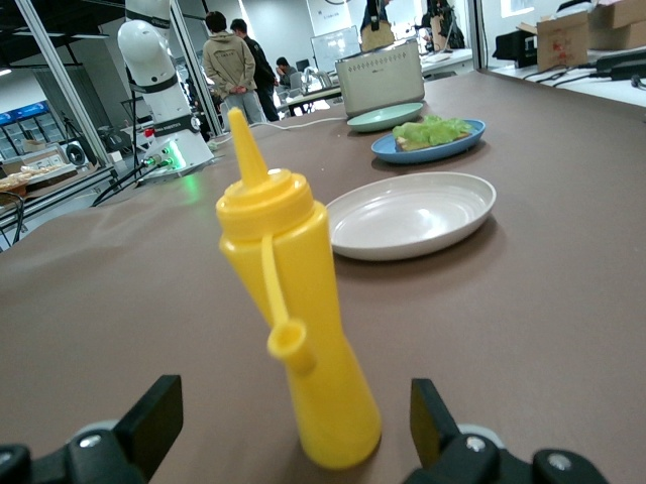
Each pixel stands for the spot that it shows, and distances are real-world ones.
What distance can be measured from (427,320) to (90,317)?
1.218ft

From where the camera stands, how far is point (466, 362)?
244 mm

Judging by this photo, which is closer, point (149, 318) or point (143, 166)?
point (149, 318)

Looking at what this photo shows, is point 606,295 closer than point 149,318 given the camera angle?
Yes

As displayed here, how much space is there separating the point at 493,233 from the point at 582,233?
74 mm

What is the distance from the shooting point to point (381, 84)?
1.16 metres

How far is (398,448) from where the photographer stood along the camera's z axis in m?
0.20

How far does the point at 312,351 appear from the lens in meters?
0.16

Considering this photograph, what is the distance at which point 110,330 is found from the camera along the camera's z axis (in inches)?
15.62

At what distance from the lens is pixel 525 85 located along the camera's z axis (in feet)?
3.40

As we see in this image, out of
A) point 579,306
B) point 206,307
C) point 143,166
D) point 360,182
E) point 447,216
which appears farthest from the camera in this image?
point 143,166

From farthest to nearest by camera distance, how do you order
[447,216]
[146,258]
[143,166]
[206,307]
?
[143,166]
[146,258]
[447,216]
[206,307]

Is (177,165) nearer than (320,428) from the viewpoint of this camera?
No

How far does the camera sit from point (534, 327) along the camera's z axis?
10.05 inches

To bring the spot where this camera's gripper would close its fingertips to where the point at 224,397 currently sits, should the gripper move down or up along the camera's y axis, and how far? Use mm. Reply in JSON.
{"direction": "down", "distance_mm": 47}

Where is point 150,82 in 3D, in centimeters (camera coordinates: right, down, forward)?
(-46.8, -43.4, 103.9)

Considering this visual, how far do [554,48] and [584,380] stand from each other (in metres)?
1.28

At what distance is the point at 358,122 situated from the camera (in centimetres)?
104.6

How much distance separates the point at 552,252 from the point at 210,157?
1055 millimetres

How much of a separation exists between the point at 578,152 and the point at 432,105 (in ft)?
2.14

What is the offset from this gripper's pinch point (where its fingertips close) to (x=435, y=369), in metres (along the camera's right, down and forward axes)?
(0.080, 0.019, 0.081)

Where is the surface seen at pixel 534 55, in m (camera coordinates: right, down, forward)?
(0.734, -0.662, 1.360)

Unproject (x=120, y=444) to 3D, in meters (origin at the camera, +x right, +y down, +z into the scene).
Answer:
(-0.059, 0.058, 0.111)

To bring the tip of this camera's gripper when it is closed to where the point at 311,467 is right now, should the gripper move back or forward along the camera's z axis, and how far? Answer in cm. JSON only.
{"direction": "forward", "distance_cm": 4.2}

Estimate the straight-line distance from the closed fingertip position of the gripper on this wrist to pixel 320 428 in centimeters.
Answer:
4.0

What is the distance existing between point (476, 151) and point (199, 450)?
1.871 feet

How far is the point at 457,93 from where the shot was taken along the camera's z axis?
1.19 metres
